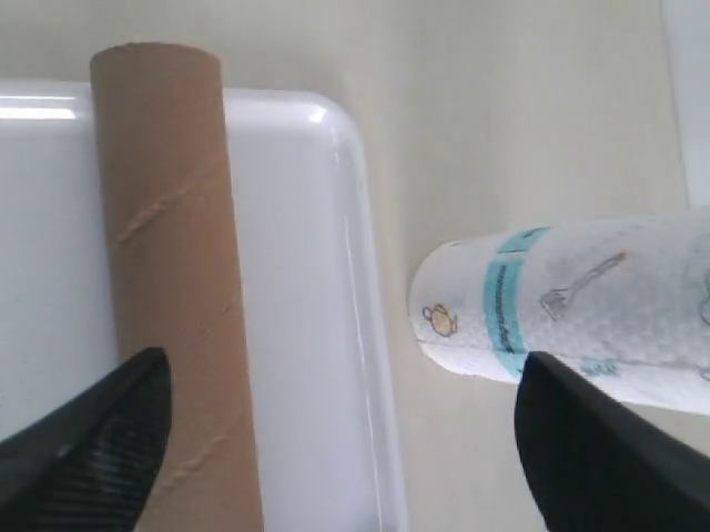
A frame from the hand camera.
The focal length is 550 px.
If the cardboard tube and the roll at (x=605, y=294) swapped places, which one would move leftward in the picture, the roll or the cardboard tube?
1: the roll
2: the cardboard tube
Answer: 1
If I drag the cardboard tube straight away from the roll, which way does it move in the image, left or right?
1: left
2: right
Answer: 1
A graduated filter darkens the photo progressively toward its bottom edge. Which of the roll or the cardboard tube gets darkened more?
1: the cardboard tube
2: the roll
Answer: 2
